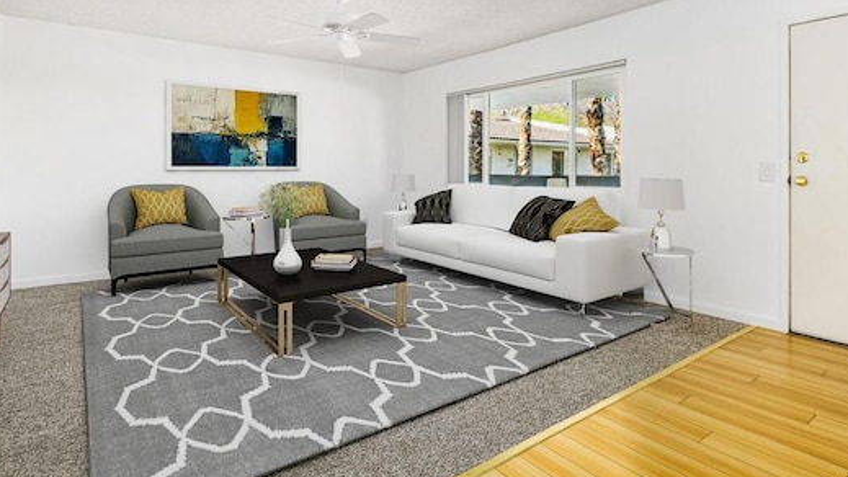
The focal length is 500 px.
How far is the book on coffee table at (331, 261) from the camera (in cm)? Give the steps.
Edge pixels: (310, 261), (357, 262)
Physical size ≈ 32.9 cm
Size in the image = √((357 − 310)² + (262 − 261)²) = 47 px
Distance from the camera = focal length × physical size / size in the image = 500 × 32.9 / 47 = 350.0 cm
